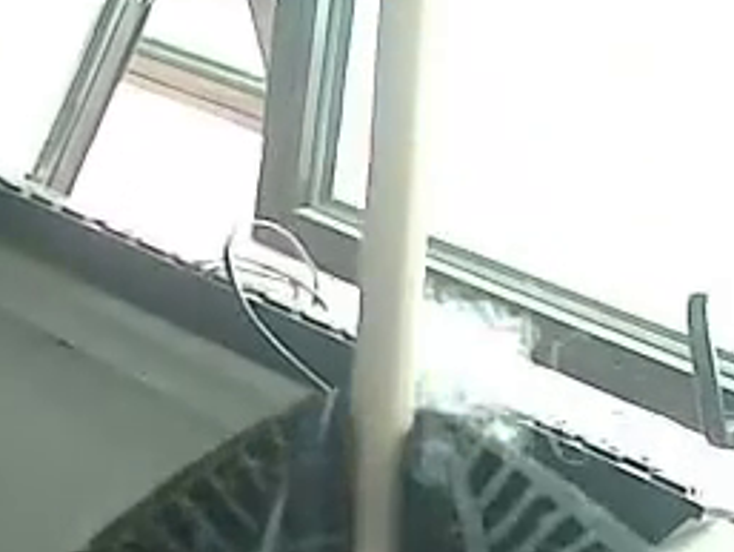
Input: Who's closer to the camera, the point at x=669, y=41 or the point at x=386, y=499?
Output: The point at x=386, y=499
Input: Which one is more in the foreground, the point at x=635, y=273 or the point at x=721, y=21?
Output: The point at x=721, y=21
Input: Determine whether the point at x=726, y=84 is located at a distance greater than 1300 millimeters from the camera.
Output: No
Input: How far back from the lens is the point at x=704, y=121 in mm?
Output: 798 millimeters
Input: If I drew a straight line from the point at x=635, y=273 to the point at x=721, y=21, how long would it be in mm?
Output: 195 millimeters
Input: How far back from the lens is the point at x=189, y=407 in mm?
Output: 536 millimeters
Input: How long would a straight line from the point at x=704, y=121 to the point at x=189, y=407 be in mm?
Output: 415 millimeters
